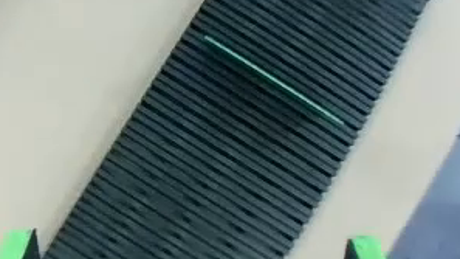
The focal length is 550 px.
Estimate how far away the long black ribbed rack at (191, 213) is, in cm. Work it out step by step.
Real size ≈ 17.4 cm
Edge pixels: (144, 94), (316, 203)
Size in the image = √((316 − 144)² + (203 − 94)²) = 204 px
Distance = focal length × real size / size in the image = 550 × 17.4 / 204 = 46.9 cm
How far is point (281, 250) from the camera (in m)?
0.458
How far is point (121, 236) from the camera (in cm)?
45.2
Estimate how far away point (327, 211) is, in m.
0.484
